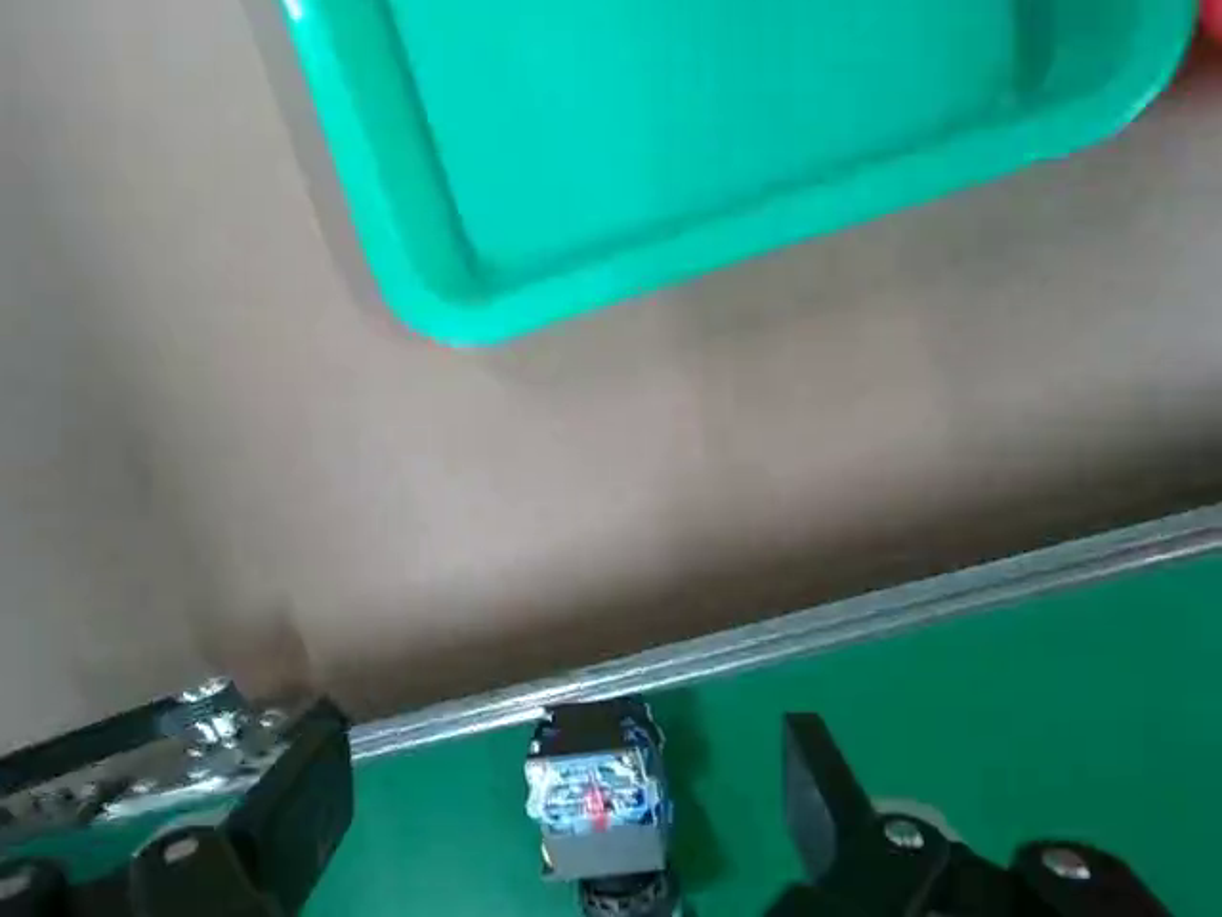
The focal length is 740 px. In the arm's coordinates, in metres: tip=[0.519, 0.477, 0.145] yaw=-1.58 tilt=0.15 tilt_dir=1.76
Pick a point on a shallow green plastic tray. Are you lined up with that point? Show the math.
Shallow green plastic tray: pixel (548, 161)
Where the gripper would land: (644, 548)
Error right in the picture ~ -0.034 m
Error up in the picture ~ 0.148 m
Picture right, in the arm's axes = (cos(yaw), sin(yaw)) = (cos(-1.58), sin(-1.58)) = (-0.009, -1.000)
Picture up, in the arm's axes = (-sin(yaw), cos(yaw)) = (1.000, -0.009)
Move = error right * picture right + error up * picture up = -0.034 * (-0.009, -1.000) + 0.148 * (1.000, -0.009) = (0.148, 0.033) m
Target = tip + move = (0.519, 0.477) + (0.148, 0.033) = (0.667, 0.510) m
Length of the move = sqrt(0.148**2 + 0.033**2) = 0.152 m
Lined up (within 0.02 m)? 0.152 >= 0.02, so no
